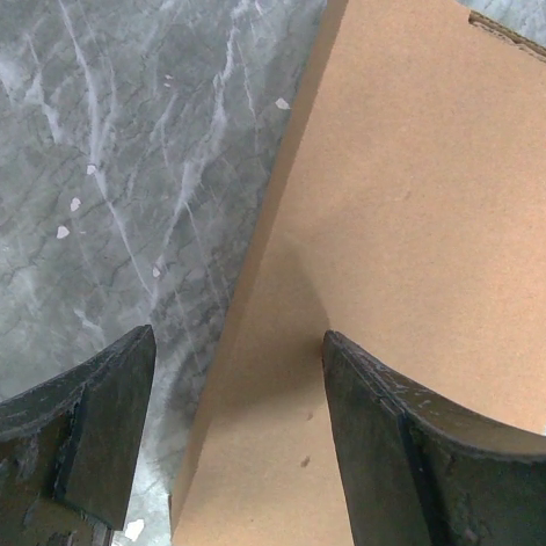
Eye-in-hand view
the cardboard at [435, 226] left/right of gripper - right
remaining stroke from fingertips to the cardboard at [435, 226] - 3.3 cm
